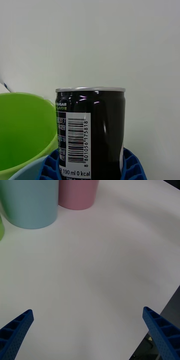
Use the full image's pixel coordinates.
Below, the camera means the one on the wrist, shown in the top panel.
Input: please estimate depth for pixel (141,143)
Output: The camera is 29.8 cm from pixel (141,143).
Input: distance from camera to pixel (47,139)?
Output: Approximately 33.1 cm.
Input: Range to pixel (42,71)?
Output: I'd say 47.7 cm.
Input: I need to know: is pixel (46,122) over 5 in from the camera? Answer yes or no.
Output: yes
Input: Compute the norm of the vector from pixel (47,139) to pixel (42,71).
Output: That's roughly 21.2 cm.
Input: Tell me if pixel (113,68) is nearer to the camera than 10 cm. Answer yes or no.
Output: no
